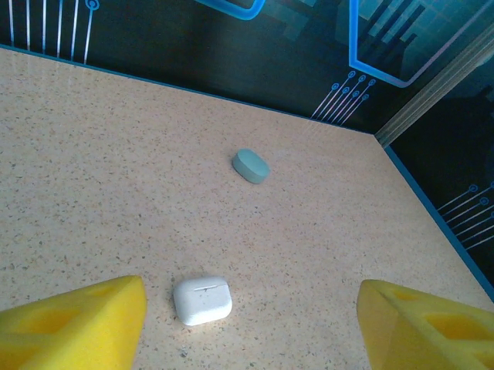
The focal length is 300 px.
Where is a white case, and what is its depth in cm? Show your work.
Pixel: (202, 301)
Opposite edges: (174, 306), (230, 293)
Apparent size = √((230 - 174)² + (306 - 293)²) = 57 px
Actual size ≈ 5.8 cm
Depth = focal length × actual size / apparent size = 300 × 5.8 / 57 = 30.5 cm
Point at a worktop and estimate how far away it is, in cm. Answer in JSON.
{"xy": [116, 154], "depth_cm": 38.5}
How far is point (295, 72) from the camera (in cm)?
62.4
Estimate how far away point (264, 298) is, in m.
0.358
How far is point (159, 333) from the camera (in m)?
0.281
